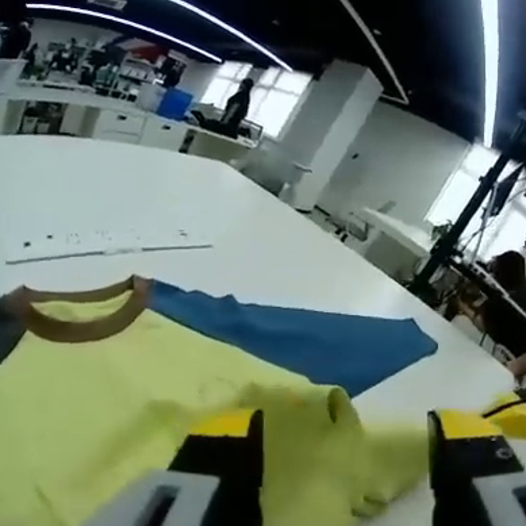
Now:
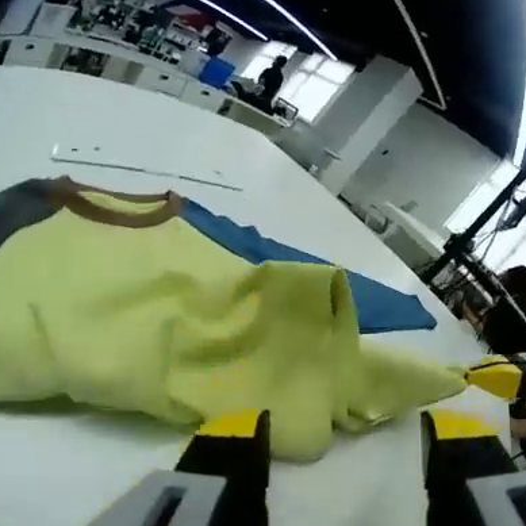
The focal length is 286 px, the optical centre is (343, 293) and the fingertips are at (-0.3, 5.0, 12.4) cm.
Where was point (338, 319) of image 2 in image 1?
[339, 424]
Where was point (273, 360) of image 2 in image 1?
[284, 477]
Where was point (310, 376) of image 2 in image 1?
[323, 480]
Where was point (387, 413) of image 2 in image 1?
[402, 487]
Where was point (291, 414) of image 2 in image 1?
[311, 516]
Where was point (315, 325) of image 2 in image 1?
[317, 432]
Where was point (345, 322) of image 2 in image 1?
[346, 424]
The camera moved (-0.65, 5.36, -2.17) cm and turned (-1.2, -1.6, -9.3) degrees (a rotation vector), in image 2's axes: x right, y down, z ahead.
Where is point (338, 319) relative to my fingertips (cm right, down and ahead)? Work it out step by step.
Same point in image 1: (339, 424)
Lens distortion: too large to triangulate
Depth by eye ≈ 16.3 cm
Right of the camera = (x − centre x) × depth ÷ focal length = (338 − 343) × 16.3 ÷ 286 = -0.3 cm
Down from the camera = (y − centre y) × depth ÷ focal length = (319 − 293) × 16.3 ÷ 286 = 1.5 cm
From the fingertips = (right, down, depth) − fingertips = (-0.3, 1.5, 16.3) − (-0.3, 5.0, 12.4) = (0.0, -3.5, 3.9) cm
Would closing now pinch that exact spot? no
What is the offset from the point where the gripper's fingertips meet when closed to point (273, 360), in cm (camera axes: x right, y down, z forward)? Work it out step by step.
Same point in image 1: (284, 477)
Lens distortion: too large to triangulate
Depth by eye ≈ 15.0 cm
Right of the camera ≈ -3.8 cm
Down from the camera ≈ 3.7 cm
From the fingertips = (right, down, depth) − fingertips = (-3.8, 3.7, 15.0) − (-0.3, 5.0, 12.4) = (-3.5, -1.3, 2.6) cm
Would closing now pinch that exact spot? no
